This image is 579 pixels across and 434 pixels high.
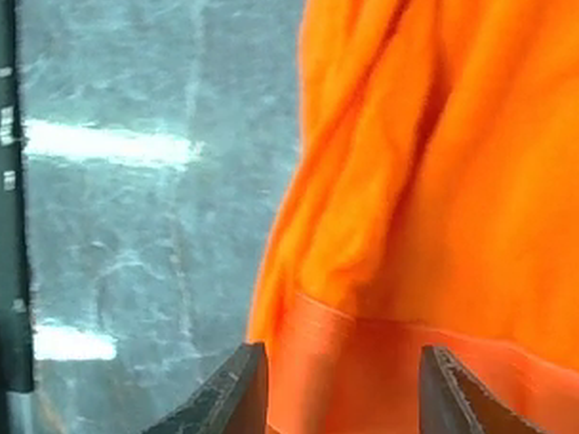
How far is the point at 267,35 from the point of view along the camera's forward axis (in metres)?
0.206

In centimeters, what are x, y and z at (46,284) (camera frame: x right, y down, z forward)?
(-8.5, 2.4, 26.9)

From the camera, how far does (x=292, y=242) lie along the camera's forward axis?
6.88 inches

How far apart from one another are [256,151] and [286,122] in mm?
13

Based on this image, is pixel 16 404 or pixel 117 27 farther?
pixel 16 404

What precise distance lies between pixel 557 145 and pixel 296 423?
3.35 inches

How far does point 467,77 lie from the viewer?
159 millimetres

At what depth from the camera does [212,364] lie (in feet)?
0.771

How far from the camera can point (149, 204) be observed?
23.7cm

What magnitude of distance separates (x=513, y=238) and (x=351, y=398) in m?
0.059

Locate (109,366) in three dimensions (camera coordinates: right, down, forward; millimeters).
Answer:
(-62, 52, 260)

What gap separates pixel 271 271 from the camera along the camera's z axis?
0.182 meters

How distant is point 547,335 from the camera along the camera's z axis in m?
0.164

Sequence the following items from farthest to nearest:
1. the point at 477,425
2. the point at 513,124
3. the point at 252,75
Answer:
the point at 252,75 > the point at 513,124 > the point at 477,425

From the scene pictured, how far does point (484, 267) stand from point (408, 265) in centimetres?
1.8

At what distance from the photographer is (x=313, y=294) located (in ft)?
0.545

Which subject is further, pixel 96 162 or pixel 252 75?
pixel 96 162

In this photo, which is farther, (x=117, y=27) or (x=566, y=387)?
(x=117, y=27)

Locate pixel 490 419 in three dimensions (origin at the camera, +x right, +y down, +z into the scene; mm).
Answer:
(28, 28, 100)

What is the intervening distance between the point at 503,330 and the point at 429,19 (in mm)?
73

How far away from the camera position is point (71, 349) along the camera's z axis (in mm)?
268

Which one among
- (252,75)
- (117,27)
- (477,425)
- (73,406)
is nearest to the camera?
(477,425)

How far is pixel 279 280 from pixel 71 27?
0.117 m
